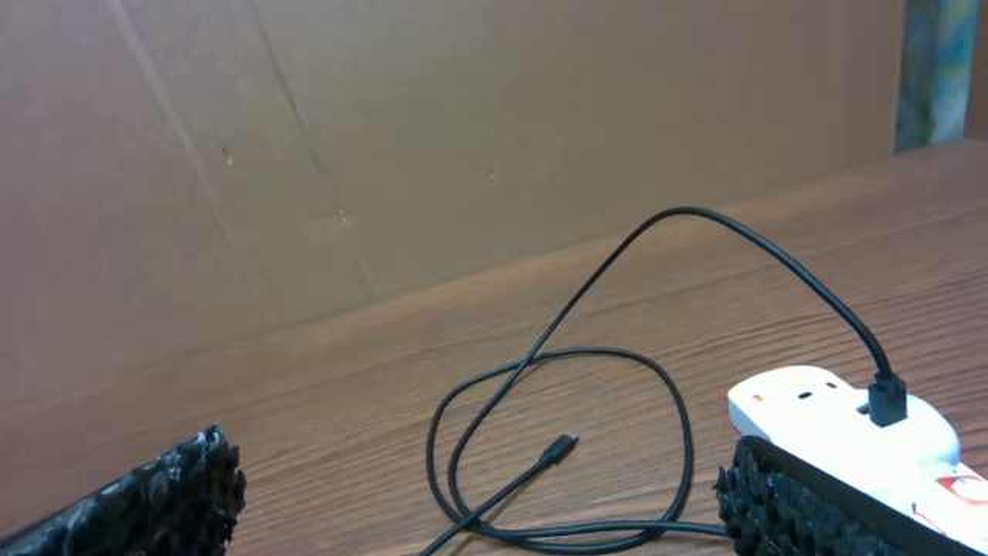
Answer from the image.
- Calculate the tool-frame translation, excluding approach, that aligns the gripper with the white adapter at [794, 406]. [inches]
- Right: 6.8 inches / down: 4.6 inches
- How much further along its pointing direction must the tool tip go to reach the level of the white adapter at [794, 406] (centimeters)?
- 15.7 centimeters
